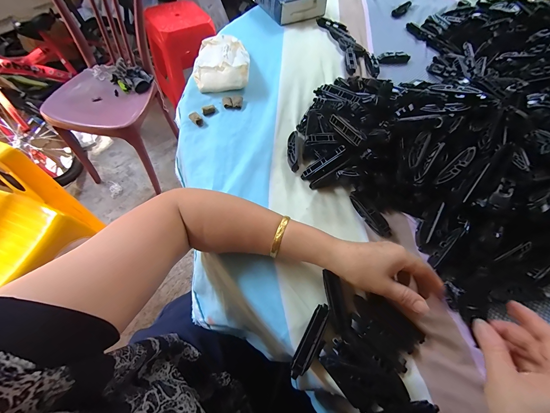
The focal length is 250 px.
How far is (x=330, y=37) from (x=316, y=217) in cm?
51.1

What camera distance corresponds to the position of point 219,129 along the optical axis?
17.70 inches

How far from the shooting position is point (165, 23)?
1.319 meters

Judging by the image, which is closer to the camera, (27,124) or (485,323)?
(485,323)

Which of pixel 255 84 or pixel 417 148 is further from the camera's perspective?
pixel 255 84

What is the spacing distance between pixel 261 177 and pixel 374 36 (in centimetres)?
54.9

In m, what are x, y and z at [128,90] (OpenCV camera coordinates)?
(-0.658, -0.521, 1.119)

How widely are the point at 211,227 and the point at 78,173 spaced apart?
1.555 meters

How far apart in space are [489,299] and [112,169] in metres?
1.709

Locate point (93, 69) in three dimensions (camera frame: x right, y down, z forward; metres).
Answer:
(-0.846, -0.637, 1.165)

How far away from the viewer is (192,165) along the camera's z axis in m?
0.415

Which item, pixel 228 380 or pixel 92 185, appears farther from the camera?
pixel 92 185

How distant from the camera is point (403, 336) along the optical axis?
0.288 meters

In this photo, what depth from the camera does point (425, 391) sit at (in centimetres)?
27.0

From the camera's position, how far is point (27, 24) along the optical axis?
1439mm

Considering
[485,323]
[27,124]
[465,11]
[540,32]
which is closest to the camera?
[485,323]

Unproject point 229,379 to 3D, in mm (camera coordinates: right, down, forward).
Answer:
(-70, 263, 380)

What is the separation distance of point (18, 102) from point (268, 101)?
1670 millimetres

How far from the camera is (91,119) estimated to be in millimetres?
1096

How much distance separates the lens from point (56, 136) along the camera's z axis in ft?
4.738

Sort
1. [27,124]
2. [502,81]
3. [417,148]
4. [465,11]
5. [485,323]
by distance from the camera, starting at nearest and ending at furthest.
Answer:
[485,323] < [417,148] < [502,81] < [465,11] < [27,124]

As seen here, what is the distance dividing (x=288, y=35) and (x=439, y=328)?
66.8cm

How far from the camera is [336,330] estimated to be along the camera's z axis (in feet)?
0.953
